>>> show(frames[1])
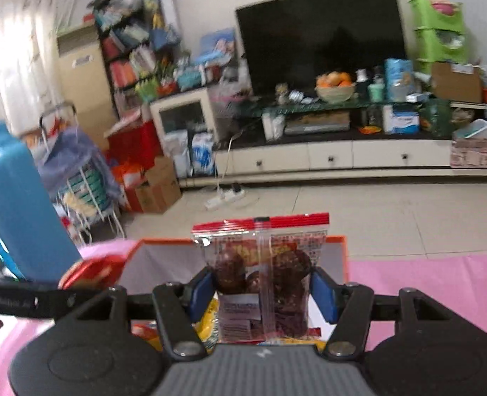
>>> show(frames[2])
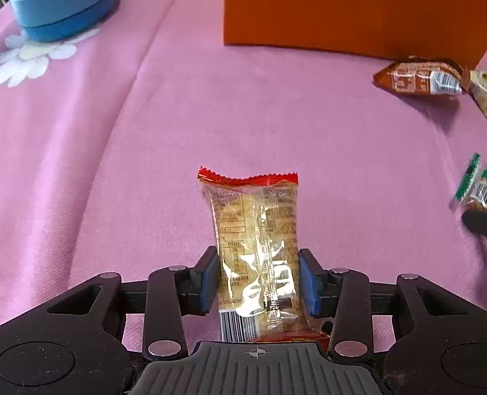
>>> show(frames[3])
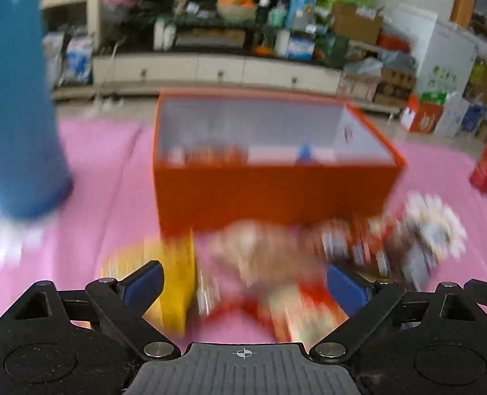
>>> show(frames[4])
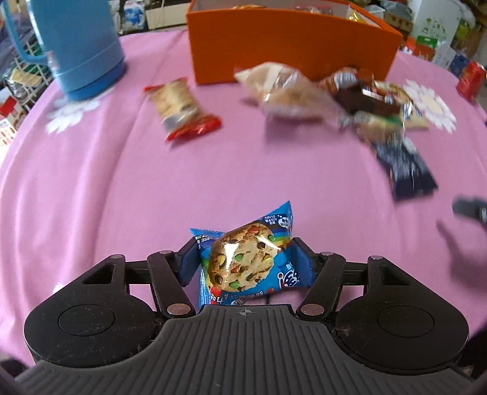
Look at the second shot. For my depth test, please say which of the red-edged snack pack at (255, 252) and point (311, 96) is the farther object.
Point (311, 96).

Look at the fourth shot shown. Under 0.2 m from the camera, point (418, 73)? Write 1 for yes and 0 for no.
0

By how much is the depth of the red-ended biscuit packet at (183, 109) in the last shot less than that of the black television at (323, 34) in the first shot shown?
1.04 m.

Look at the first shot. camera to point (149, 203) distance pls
1.57 m.

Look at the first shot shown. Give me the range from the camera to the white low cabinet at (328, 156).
1.33 m.

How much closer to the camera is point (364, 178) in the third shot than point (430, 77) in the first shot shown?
0.85 m.

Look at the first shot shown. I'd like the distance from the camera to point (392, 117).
1.14 m.

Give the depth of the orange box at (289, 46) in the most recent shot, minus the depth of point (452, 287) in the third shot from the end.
0.06 m.

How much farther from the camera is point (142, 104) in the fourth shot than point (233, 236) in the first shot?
0.13 m.

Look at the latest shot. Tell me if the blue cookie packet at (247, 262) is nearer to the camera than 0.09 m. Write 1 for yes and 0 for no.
0

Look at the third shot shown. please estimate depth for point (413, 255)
0.27 m.

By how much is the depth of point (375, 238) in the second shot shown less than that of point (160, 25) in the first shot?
1.49 m.

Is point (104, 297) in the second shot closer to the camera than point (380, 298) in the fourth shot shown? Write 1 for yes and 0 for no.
0

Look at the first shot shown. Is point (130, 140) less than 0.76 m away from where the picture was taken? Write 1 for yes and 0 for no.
0

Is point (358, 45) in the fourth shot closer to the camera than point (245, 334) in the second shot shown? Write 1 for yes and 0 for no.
0

